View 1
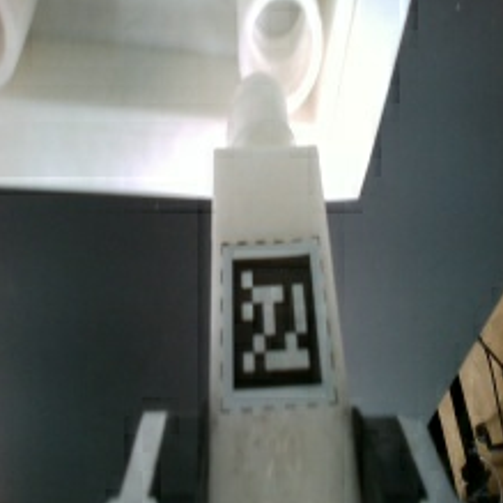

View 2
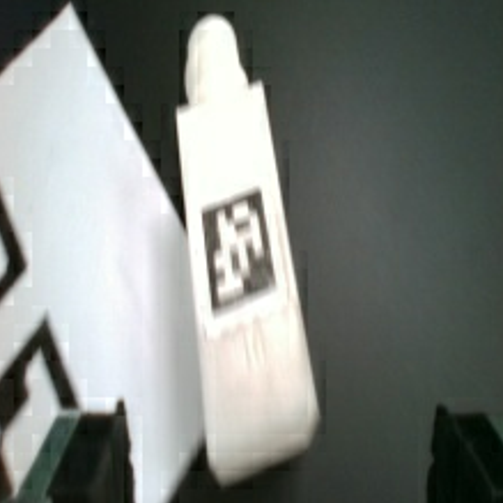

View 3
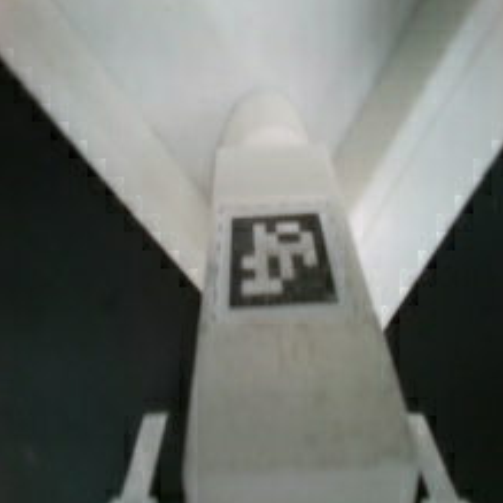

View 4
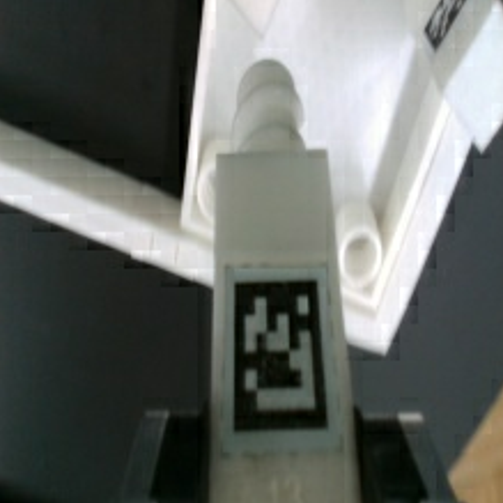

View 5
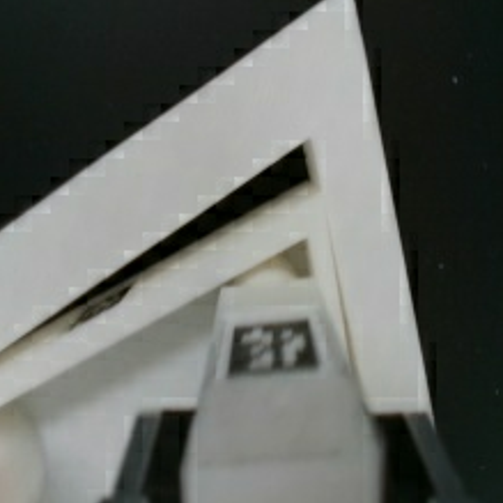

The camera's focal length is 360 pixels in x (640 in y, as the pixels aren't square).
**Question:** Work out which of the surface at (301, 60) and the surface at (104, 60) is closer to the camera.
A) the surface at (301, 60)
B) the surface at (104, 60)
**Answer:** A

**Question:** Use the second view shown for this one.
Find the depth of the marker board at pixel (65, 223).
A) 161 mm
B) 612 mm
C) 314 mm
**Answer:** A

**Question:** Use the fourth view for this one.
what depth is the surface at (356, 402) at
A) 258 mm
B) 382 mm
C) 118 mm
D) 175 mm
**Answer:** B

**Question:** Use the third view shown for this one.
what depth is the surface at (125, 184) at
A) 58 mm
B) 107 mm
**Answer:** B

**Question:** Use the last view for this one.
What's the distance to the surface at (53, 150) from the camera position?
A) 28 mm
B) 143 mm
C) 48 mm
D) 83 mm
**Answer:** B

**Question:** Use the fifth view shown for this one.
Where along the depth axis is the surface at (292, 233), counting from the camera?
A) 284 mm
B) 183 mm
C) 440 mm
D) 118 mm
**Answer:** D

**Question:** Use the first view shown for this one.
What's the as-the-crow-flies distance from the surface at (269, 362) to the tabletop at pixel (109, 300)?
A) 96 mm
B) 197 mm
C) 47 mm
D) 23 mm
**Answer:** B

